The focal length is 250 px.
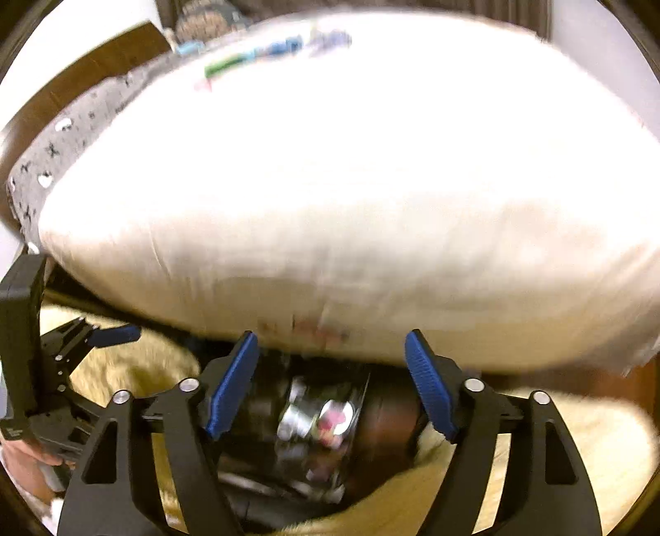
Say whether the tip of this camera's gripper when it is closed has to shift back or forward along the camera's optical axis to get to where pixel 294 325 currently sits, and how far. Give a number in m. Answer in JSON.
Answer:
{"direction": "forward", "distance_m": 0.075}

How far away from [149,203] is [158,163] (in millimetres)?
34

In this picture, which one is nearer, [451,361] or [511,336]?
[451,361]

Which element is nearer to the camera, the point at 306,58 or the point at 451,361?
the point at 451,361

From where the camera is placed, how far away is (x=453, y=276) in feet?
0.367

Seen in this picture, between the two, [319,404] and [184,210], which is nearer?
[184,210]

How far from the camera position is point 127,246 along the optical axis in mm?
168

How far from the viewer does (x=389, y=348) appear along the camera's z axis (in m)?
0.200

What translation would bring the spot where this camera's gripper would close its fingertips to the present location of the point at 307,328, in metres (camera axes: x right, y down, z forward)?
(-0.019, 0.009, 0.071)

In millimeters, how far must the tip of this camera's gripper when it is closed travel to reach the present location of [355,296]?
28

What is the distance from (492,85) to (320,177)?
159 millimetres

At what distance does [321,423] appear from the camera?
41.4cm

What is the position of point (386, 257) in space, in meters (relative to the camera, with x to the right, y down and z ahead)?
(0.026, -0.006, 0.116)

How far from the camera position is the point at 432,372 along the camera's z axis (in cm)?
8.2

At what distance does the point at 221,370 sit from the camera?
82 millimetres

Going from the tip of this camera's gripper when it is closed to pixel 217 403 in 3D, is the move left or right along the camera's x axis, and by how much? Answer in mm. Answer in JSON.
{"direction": "left", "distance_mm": 36}

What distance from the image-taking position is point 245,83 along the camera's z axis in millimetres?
196

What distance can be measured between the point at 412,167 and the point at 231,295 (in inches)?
5.63

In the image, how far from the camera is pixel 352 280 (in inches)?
5.11

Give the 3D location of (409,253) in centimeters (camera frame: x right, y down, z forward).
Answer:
(3.6, -0.8, 11.2)

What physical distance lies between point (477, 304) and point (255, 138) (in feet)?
0.503

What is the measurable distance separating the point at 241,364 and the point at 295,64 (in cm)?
27.8

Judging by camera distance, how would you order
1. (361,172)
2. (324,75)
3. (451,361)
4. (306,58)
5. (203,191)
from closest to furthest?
(451,361) → (361,172) → (203,191) → (324,75) → (306,58)

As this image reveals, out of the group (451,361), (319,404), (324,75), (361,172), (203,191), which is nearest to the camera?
(451,361)

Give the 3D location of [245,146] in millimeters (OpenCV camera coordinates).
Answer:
(-48, -71, 127)

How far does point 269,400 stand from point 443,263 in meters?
0.464

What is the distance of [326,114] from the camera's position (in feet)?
0.406
